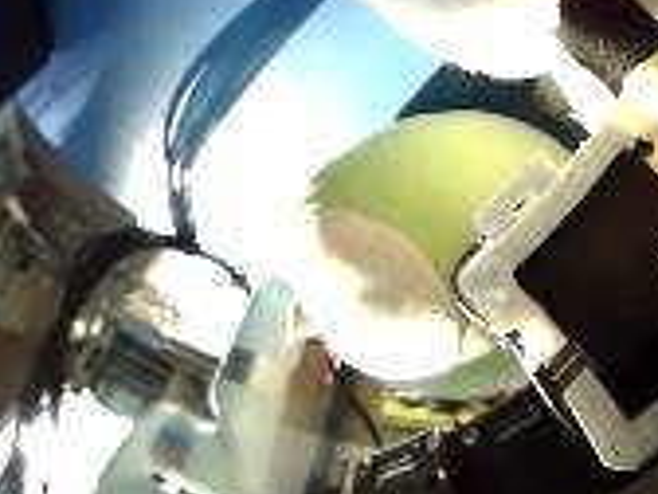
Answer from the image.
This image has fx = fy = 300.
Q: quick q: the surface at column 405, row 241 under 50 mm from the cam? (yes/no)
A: no
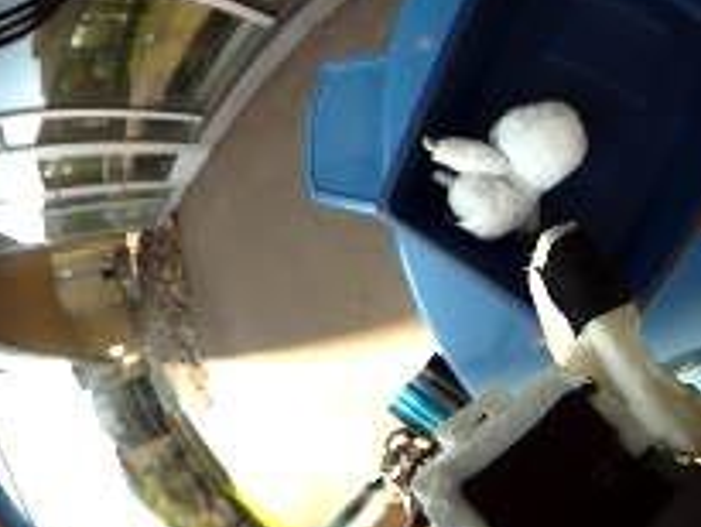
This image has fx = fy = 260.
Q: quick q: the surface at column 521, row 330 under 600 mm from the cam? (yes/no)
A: yes
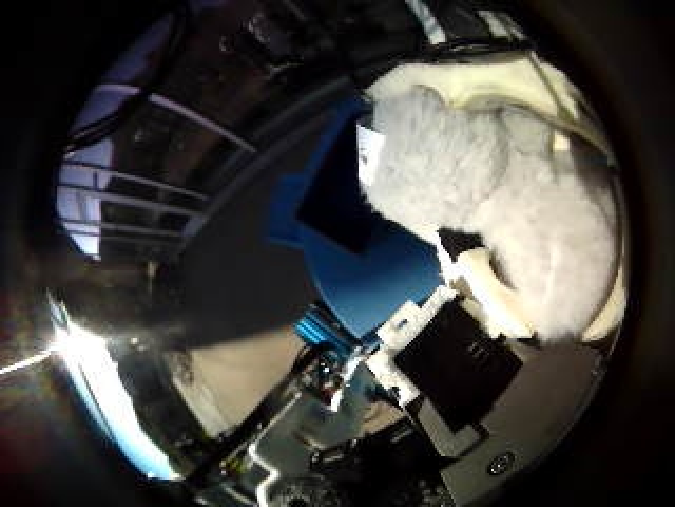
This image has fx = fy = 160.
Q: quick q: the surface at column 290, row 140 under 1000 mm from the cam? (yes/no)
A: no
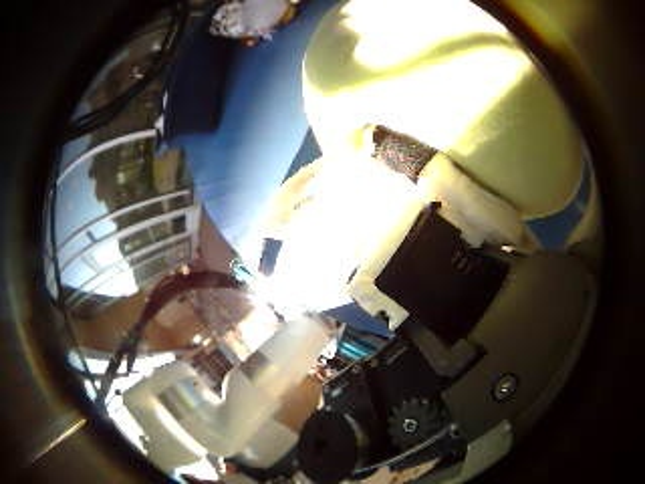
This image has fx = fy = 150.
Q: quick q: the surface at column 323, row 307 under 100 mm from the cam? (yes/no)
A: no
